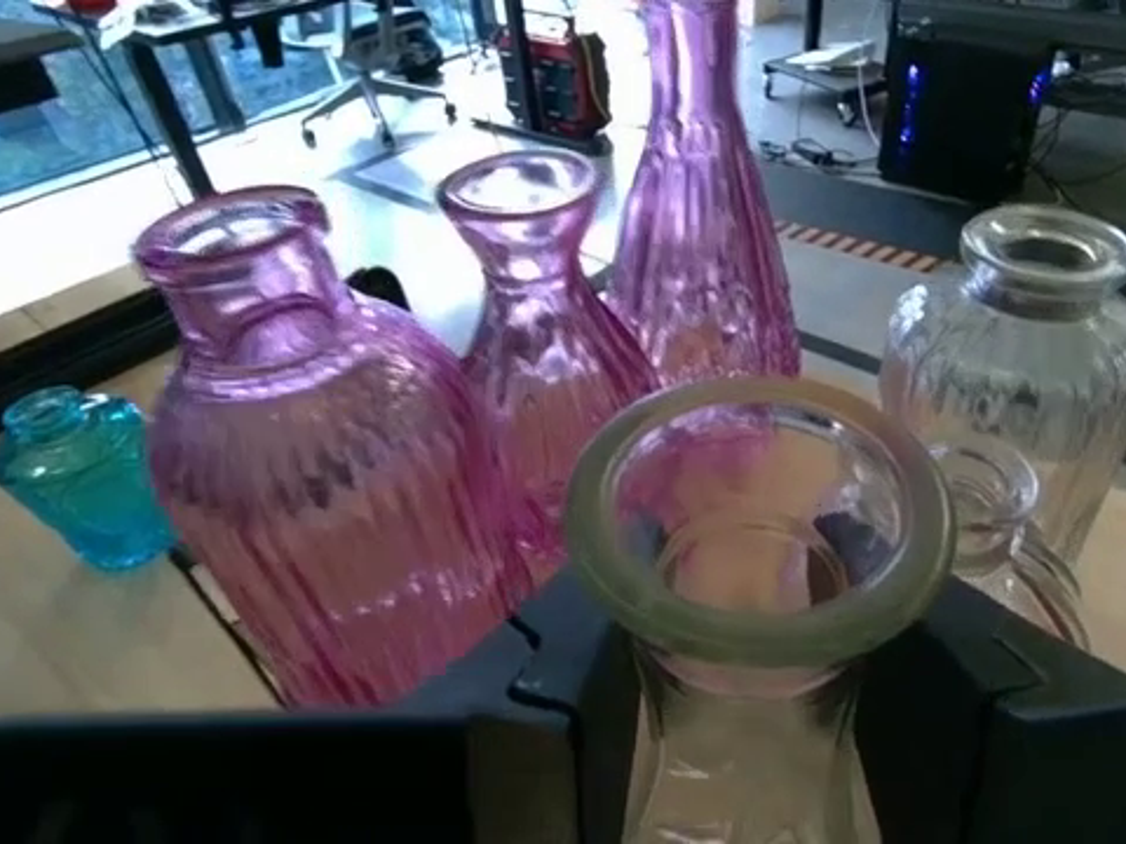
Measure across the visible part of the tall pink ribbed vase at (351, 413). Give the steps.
Actual size ≈ 5.9 cm
Edges: (173, 526), (449, 352)
Size in pixels = √((449 − 173)² + (526 − 352)²) = 326 px
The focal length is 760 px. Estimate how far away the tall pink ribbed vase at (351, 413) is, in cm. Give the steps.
Distance = focal length × actual size ÷ size in pixels = 760 × 5.9 ÷ 326 = 13.8 cm
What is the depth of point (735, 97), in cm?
20.2
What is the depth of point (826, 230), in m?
2.48
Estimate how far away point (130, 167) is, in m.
3.15
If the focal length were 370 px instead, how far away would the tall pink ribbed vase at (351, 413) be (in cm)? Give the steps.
Distance = focal length × actual size ÷ size in pixels = 370 × 5.9 ÷ 326 = 6.7 cm
